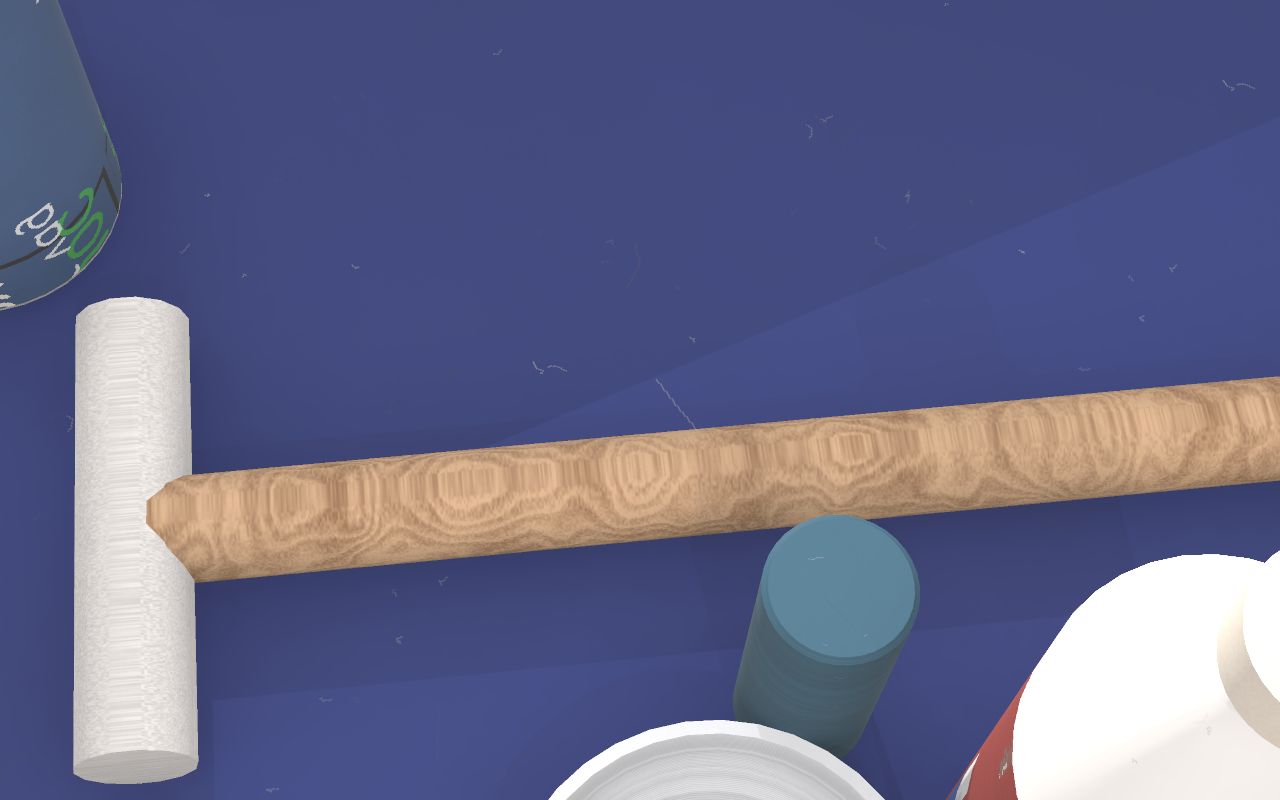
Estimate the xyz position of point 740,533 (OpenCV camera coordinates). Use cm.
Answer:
(2.4, 3.2, 48.7)

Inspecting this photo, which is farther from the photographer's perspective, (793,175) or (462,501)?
(793,175)

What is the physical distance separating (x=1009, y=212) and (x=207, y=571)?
223mm

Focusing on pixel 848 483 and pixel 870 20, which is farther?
pixel 870 20

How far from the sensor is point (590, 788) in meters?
0.43

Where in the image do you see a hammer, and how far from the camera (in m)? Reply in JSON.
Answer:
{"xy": [534, 500], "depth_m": 0.463}

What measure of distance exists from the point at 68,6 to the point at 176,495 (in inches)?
6.34

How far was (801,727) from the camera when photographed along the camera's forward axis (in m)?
0.43

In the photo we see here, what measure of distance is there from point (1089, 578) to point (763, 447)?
86mm

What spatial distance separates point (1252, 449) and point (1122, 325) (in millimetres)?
53

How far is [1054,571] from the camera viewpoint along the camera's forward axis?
1.593 ft

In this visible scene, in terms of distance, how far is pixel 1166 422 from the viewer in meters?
0.47

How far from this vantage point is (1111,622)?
33.4cm

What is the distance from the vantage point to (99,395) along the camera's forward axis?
0.47 m

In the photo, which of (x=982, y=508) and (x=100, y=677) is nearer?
(x=100, y=677)

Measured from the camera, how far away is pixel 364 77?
0.54 m

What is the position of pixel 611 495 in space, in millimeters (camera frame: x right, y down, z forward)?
(-7, 22, 465)

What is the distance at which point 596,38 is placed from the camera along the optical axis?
54.7 cm
